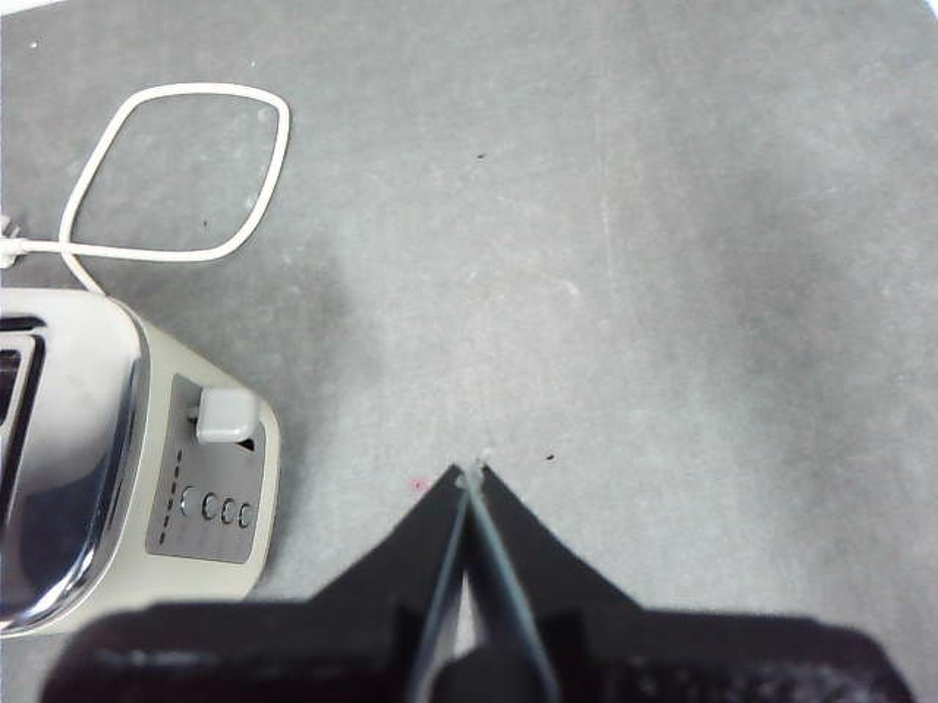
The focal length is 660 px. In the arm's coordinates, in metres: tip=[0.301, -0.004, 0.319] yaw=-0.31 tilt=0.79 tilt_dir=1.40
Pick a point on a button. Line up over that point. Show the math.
Button: pixel (210, 506)
Where the gripper would land: (538, 586)
Gap right in the picture ~ -0.163 m
Gap up in the picture ~ 0.032 m
Picture right, in the arm's axes = (cos(yaw), sin(yaw)) = (cos(-0.31), sin(-0.31)) = (0.952, -0.305)
Picture up, in the arm's axes = (-sin(yaw), cos(yaw)) = (0.305, 0.952)
Move = gap right * picture right + gap up * picture up = -0.163 * (0.952, -0.305) + 0.032 * (0.305, 0.952) = (-0.145, 0.080) m
New position = tip + move = (0.301, -0.004) + (-0.145, 0.080) = (0.156, 0.076) m
Distance to move = sqrt((-0.145)**2 + 0.080**2) = 0.166 m
Already lined up (within 0.02 m)? 0.166 >= 0.02, so no
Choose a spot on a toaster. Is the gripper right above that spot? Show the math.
Toaster: pixel (103, 469)
Where the gripper would land: (538, 586)
Gap right in the picture ~ -0.174 m
Gap up in the picture ~ 0.034 m
Picture right, in the arm's axes = (cos(yaw), sin(yaw)) = (cos(-0.31), sin(-0.31)) = (0.952, -0.305)
Picture up, in the arm's axes = (-sin(yaw), cos(yaw)) = (0.305, 0.952)
Move = gap right * picture right + gap up * picture up = -0.174 * (0.952, -0.305) + 0.034 * (0.305, 0.952) = (-0.155, 0.085) m
New position = tip + move = (0.301, -0.004) + (-0.155, 0.085) = (0.146, 0.081) m
Distance to move = sqrt((-0.155)**2 + 0.085**2) = 0.177 m
Lined up (within 0.02 m)? 0.177 >= 0.02, so no
